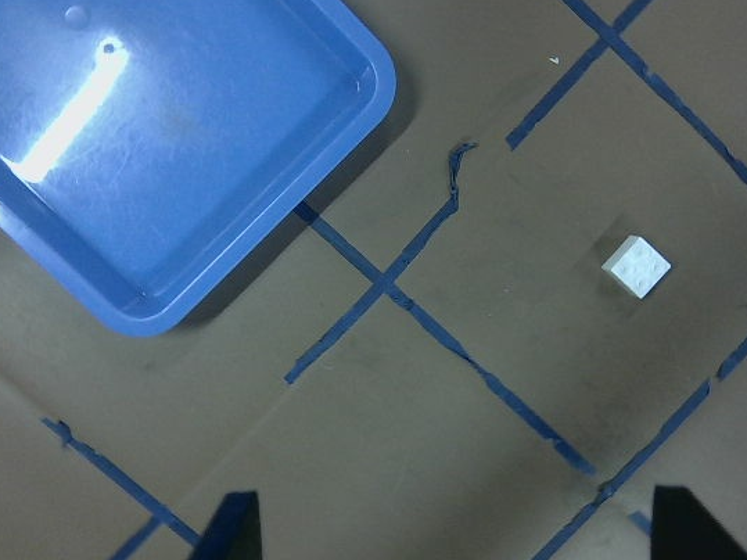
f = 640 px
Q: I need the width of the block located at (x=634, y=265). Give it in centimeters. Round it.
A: ~4 centimeters
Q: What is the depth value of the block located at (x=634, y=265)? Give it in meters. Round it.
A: ~0.46 meters
